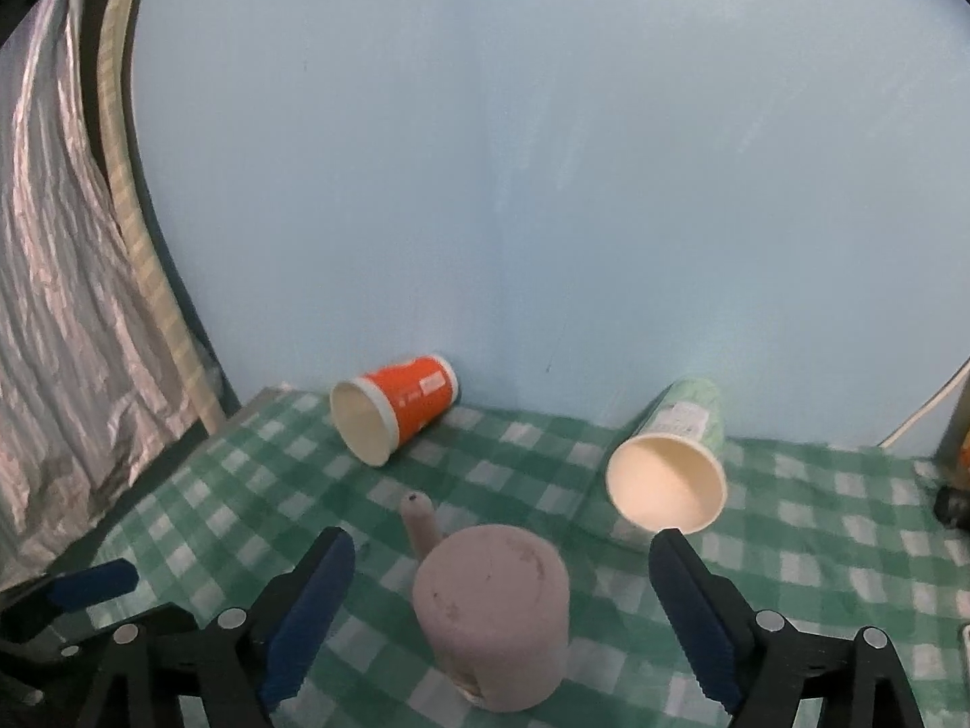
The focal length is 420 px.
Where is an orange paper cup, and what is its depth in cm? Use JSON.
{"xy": [377, 410], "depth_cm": 33.7}
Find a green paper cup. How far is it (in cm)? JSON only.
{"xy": [662, 477], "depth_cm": 33.0}
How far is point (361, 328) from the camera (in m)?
0.443
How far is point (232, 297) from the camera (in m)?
0.483
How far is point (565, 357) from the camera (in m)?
0.386
